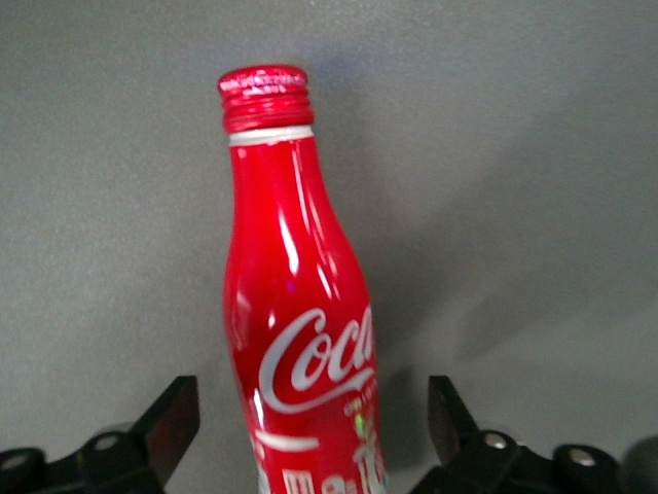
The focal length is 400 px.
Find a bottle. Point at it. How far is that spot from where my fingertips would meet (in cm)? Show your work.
Where the fingertips would meet: at (308, 383), depth ≈ 15.5 cm
Bottle: at (298, 318), depth ≈ 11.6 cm
Forward = object depth − fingertip depth = 11.6 − 15.5 = -3.9 cm
Right of the fingertips ≈ -0.1 cm
Down from the fingertips ≈ -3.3 cm
Straight-line distance = √(forward² + right² + down²) = √((-3.9)² + (-0.1)² + (-3.3)²) = 5.1 cm
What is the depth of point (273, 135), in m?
0.114
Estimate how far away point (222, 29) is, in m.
0.137
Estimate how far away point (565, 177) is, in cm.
14.8
